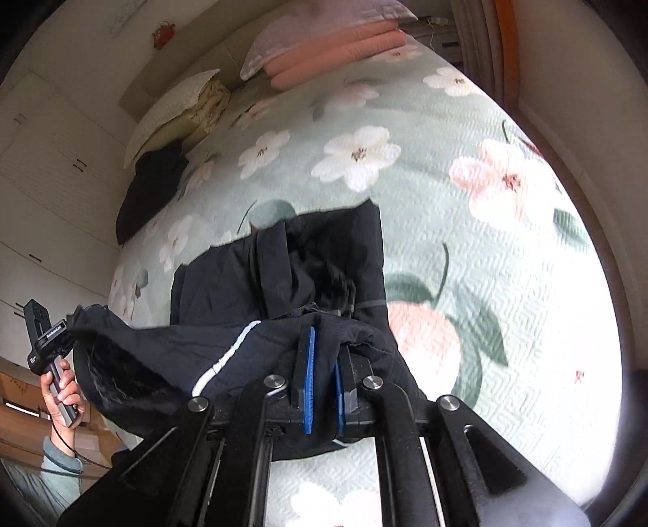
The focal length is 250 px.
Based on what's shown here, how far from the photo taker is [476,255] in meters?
0.344

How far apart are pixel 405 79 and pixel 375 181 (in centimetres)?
46.7

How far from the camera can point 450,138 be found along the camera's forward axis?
0.446 meters

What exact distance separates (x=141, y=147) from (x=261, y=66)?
867 millimetres

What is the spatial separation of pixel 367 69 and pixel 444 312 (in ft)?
2.998

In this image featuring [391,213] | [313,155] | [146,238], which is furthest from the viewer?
[146,238]

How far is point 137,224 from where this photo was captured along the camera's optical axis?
1040mm

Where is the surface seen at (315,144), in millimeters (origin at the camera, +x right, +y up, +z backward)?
(-22, 342, -632)

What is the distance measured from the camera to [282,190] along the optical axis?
2.007 ft

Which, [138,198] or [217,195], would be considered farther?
[138,198]

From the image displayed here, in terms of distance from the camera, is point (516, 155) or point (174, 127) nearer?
point (516, 155)

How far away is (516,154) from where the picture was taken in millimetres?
359

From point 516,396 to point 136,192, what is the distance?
5.343ft

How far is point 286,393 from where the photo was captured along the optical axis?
0.072 m

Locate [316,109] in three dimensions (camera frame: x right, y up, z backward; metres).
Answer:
(-0.024, 0.538, -0.721)

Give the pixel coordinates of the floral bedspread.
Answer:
(465,251)

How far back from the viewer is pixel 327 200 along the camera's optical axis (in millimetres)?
529

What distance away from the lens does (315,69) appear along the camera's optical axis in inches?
31.84

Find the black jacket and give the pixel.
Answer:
[280, 264]
